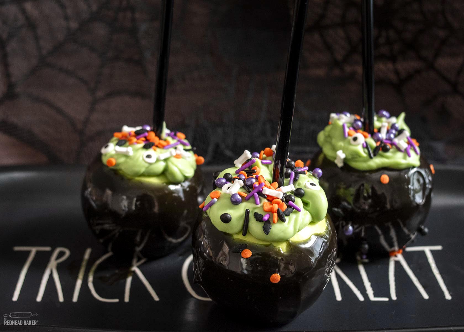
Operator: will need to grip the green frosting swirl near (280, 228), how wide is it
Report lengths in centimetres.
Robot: 6.5 cm.
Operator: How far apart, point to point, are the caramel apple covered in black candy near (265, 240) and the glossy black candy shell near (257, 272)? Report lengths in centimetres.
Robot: 1.8 cm.
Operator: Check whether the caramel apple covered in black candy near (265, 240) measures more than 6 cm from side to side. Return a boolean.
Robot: True
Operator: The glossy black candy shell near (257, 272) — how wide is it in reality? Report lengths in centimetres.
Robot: 7.3 cm.
